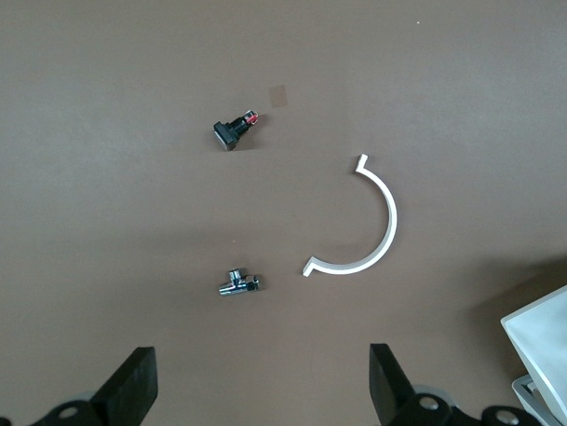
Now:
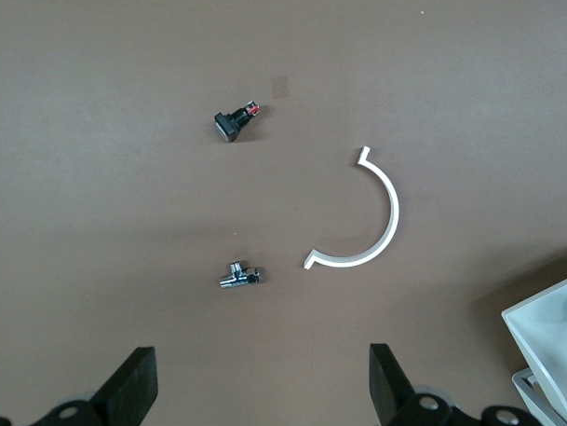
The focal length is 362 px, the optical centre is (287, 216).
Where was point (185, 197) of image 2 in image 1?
[185, 205]
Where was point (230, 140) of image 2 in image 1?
[229, 148]
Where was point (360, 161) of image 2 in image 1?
[358, 169]
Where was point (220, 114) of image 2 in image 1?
[219, 123]
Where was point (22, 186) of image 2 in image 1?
[23, 195]
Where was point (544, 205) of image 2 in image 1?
[541, 212]
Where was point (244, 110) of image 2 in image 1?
[243, 119]
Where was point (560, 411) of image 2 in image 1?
[560, 418]
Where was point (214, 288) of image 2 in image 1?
[214, 295]
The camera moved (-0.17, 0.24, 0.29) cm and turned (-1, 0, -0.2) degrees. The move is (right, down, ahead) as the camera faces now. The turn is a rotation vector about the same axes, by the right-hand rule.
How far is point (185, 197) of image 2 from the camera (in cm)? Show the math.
Same point in image 1: (185, 205)
Lens distortion: small
Without the rotation = (185, 205) rotated by (1, 0, 0.2) degrees = (185, 198)
Shift in y = 198 - 197 = 1 px, too small to triangulate
Depth by eye ≈ 54.7 cm
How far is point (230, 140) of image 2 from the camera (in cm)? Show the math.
Same point in image 1: (229, 148)
Lens distortion: small
Without the rotation = (229, 148) rotated by (1, 0, 0.2) degrees = (229, 141)
Shift in x = 229 - 230 = -1 px, too small to triangulate
Depth by eye ≈ 51.3 cm
